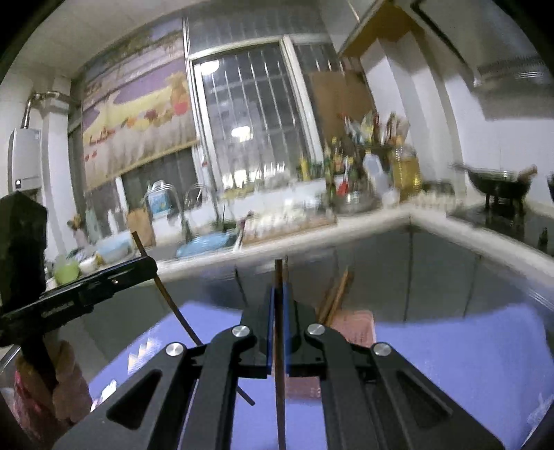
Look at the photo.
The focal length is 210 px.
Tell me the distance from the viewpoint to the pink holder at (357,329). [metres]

0.319 m

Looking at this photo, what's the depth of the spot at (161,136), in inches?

45.0 in

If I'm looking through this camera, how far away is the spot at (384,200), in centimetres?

94.5 cm

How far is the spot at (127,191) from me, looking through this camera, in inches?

48.5 in

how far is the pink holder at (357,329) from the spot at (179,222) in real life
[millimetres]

1208 mm

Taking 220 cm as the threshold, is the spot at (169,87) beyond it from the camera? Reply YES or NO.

NO

